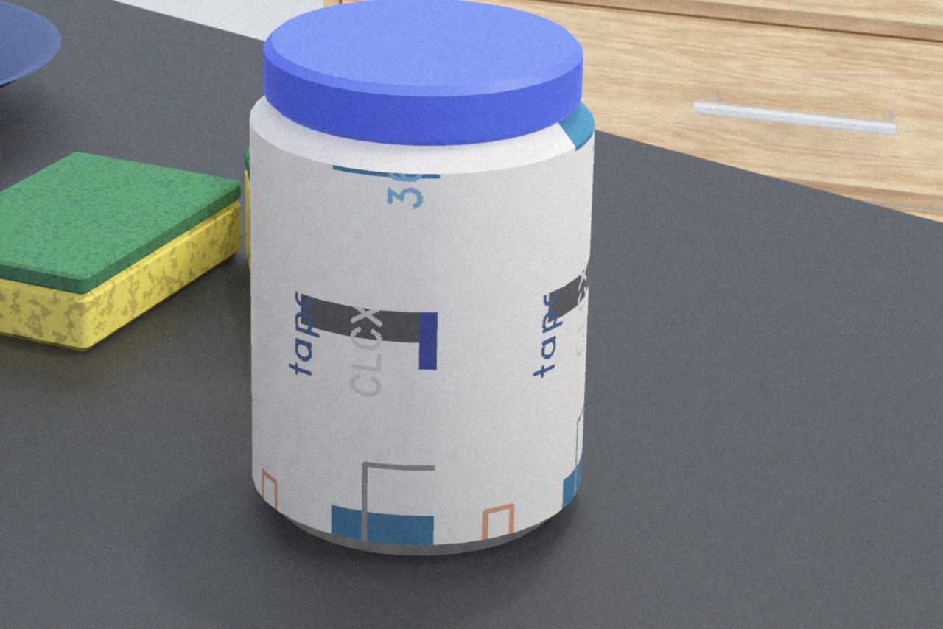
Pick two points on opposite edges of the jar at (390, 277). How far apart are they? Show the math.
Actual span ≈ 8.4 cm
Edges: (251, 277), (588, 277)
Span in the image = 588 - 251 = 337 px
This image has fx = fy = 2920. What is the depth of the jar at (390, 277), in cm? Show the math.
Depth = focal length × actual span / span in the image = 2920 × 8.4 / 337 = 72.8 cm
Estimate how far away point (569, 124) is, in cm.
71.3
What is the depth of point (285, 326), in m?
0.720
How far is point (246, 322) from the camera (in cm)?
87.4
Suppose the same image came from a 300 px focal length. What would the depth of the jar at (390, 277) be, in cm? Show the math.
Depth = focal length × actual span / span in the image = 300 × 8.4 / 337 = 7.5 cm
